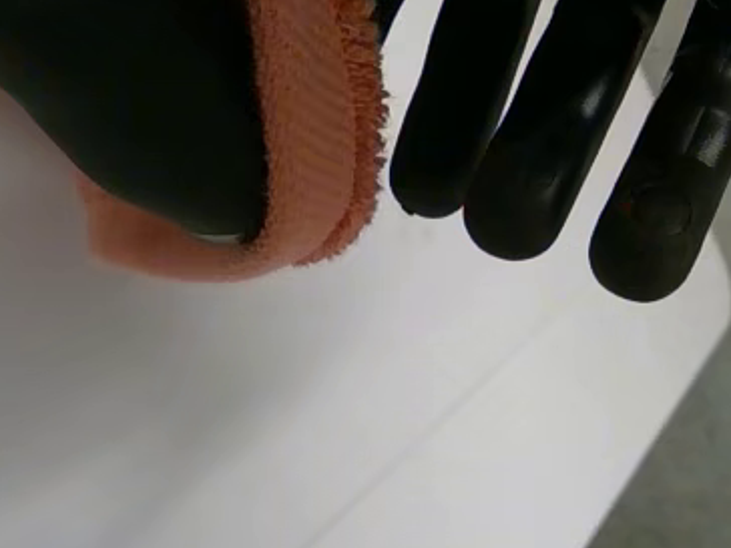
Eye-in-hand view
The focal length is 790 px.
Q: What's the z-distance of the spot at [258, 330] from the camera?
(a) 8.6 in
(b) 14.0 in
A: (b)
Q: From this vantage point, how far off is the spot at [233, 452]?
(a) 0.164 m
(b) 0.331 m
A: (b)
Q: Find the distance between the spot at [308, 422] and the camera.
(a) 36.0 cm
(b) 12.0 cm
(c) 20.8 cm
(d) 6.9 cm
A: (a)
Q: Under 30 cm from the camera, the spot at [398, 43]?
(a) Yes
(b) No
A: (b)
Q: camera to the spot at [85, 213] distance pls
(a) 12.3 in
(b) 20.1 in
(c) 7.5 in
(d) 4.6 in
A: (a)
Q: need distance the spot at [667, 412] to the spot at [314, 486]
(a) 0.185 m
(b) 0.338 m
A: (b)
